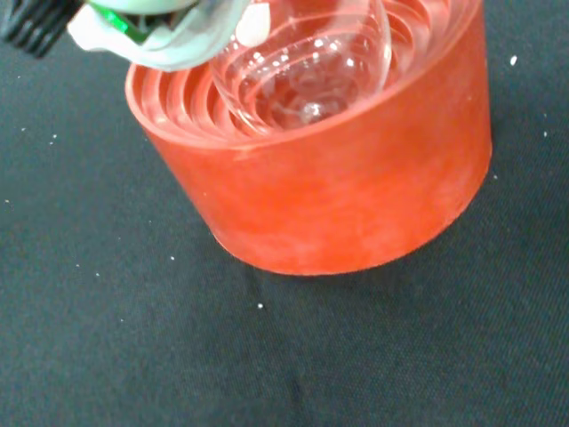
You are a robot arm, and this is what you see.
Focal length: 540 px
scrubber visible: No
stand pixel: column 338, row 196
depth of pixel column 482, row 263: 14 cm
